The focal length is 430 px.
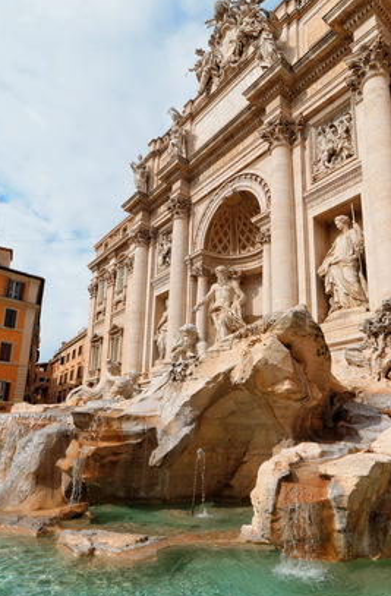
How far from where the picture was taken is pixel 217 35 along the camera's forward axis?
20903 mm

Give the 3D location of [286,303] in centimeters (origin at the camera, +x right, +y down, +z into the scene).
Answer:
(280, 22, 1315)

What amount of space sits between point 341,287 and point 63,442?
27.2ft

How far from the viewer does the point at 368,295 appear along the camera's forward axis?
37.0 feet

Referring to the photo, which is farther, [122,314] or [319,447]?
[122,314]

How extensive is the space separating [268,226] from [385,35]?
6.10 m

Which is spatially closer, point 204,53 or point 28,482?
point 28,482

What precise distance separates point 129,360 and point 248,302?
676 centimetres

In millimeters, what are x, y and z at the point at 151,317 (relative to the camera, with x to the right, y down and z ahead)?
(-2069, 1001, 21175)

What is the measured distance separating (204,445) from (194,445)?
0.20m

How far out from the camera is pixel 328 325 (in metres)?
11.6

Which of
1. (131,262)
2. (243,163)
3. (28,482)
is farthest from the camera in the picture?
(131,262)

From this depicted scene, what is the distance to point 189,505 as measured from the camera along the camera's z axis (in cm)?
660

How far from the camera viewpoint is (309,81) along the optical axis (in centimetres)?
1504

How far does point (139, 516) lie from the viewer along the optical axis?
19.4 ft

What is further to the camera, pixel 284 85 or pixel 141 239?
pixel 141 239

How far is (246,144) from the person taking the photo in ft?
57.0

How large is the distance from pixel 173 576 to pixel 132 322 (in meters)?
18.3

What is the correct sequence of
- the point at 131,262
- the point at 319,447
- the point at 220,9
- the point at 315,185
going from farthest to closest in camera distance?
the point at 131,262, the point at 220,9, the point at 315,185, the point at 319,447

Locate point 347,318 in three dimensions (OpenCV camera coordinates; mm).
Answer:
(4073, 568, 11292)

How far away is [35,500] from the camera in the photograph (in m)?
6.18

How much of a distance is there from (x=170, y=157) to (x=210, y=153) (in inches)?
126

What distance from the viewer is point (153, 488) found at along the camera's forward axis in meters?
6.76
